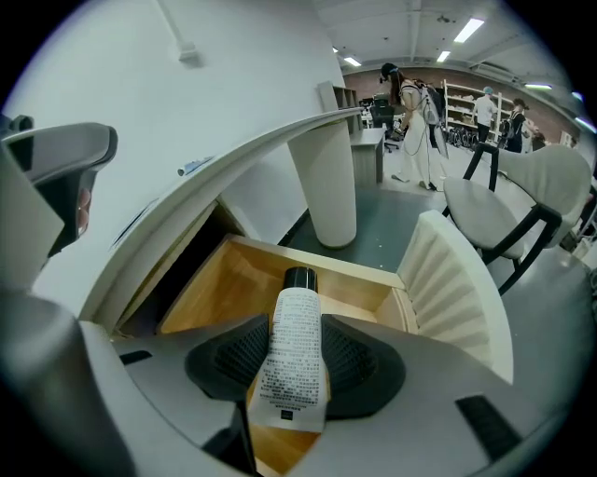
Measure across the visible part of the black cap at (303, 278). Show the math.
Actual size ≈ 2.7 cm
Edges: (284, 277), (316, 279)
Apparent size = √((316 − 284)² + (279 − 277)²) = 32 px
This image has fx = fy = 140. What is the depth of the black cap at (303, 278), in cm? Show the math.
Distance = focal length × actual size / apparent size = 140 × 2.7 / 32 = 11.8 cm
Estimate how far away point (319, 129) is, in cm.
44.2
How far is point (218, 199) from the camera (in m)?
0.202
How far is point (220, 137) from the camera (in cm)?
53.1
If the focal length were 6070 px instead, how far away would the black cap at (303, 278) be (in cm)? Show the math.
Distance = focal length × actual size / apparent size = 6070 × 2.7 / 32 = 512.2 cm
